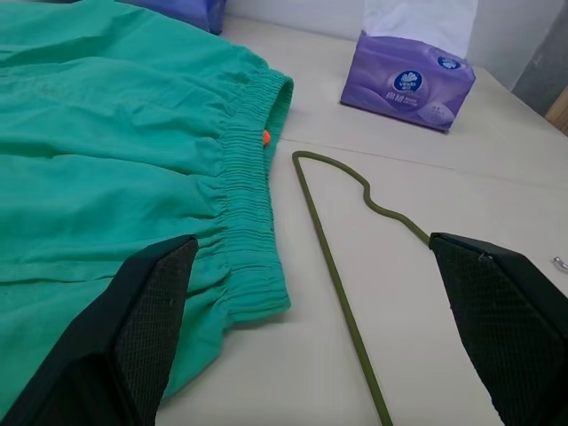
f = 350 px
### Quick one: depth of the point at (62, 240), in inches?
6.5in

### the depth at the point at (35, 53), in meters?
0.269m

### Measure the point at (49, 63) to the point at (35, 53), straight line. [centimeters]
1.1cm

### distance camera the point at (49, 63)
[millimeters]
275mm

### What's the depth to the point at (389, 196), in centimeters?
26.2cm

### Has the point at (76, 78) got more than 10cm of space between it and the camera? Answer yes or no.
yes

